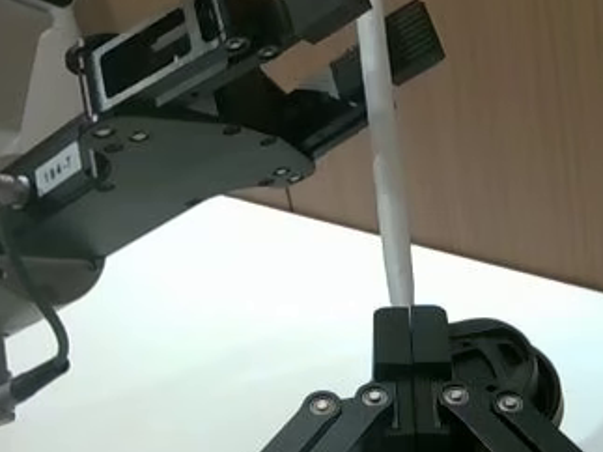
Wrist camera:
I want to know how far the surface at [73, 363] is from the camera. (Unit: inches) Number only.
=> 24.6
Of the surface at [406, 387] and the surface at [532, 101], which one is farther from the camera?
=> surface at [532, 101]
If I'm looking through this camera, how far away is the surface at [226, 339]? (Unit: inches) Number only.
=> 23.8
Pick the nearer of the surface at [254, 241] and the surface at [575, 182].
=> surface at [575, 182]
